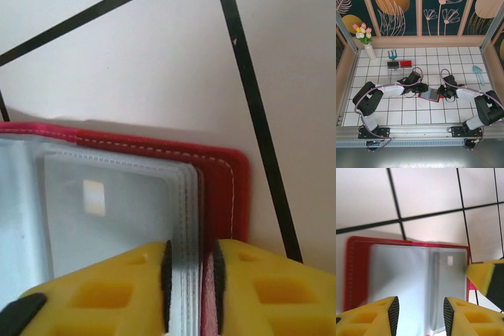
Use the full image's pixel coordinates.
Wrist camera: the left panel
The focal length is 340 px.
1. How far to the side of the end effector does the greyish card @ <112, 215> lie?
[A] left 25 mm [B] right 25 mm
A
2. How far forward is the greyish card @ <112, 215>, measured from the fingertips along where the gripper points? Roughly is fine.
15 mm.
